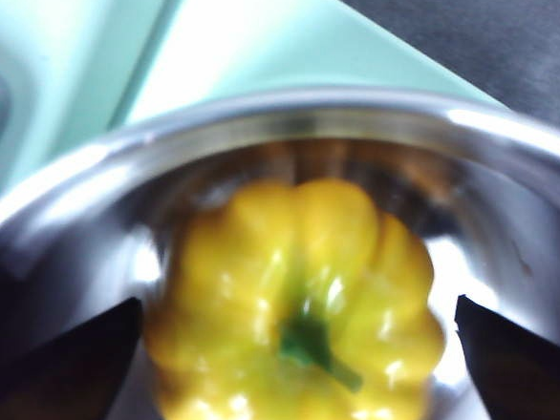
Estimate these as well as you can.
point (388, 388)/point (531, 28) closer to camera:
Point (388, 388).
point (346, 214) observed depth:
108 millimeters.
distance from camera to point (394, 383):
109 millimeters.
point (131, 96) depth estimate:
184 millimeters.
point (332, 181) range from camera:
116 millimeters.
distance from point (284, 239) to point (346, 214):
17 millimeters.
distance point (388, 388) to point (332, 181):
55 millimeters.
